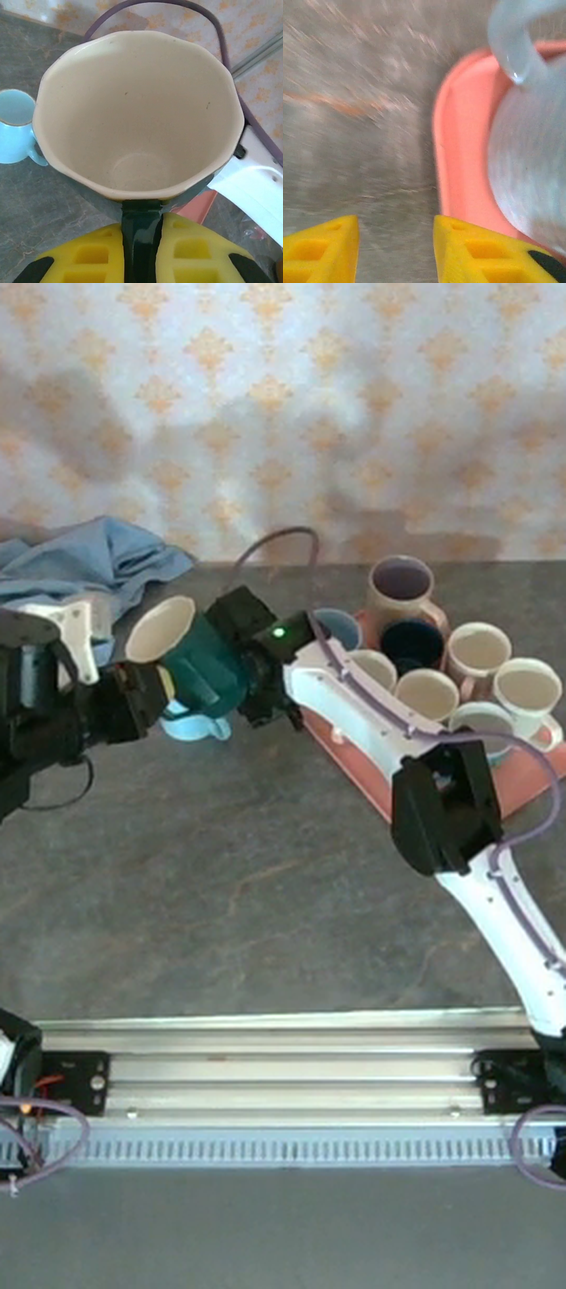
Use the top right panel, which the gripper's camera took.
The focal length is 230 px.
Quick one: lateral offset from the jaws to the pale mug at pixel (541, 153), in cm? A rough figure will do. right: 5
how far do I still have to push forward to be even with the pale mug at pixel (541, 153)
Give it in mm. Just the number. 5
